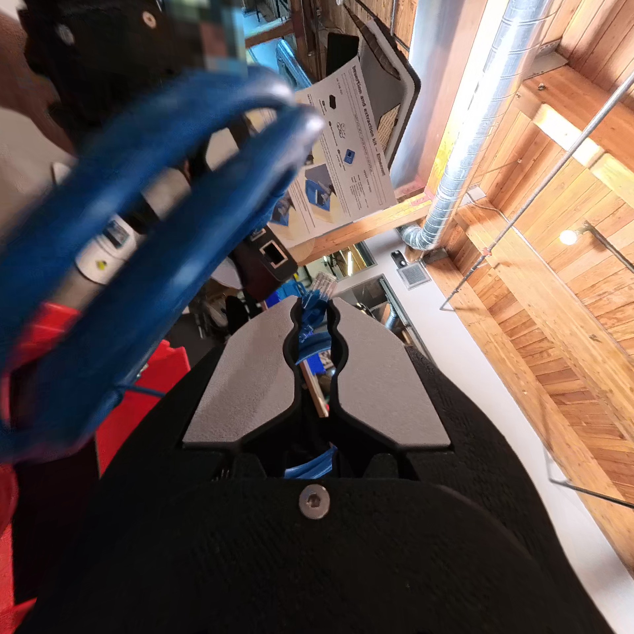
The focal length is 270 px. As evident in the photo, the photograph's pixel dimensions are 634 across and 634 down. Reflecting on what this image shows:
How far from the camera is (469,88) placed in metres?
2.03

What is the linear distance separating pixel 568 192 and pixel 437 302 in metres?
2.00

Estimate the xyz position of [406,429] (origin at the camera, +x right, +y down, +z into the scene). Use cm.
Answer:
(2.3, 2.8, 6.7)

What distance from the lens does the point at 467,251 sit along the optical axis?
3.73 m

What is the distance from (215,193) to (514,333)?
433.4cm

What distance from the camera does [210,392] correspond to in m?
0.08

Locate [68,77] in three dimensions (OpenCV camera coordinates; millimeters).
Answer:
(-110, -106, 117)

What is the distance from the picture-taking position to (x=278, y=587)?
4.0cm

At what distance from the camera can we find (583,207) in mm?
2187

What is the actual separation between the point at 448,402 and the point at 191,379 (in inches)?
2.96

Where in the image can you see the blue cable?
(310, 329)

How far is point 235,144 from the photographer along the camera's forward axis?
17.0 cm

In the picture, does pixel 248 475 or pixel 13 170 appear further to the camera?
pixel 13 170

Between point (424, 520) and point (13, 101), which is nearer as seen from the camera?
point (424, 520)

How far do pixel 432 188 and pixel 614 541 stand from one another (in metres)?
4.27

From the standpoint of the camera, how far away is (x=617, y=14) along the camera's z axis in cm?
162.2

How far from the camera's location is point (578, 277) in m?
2.45
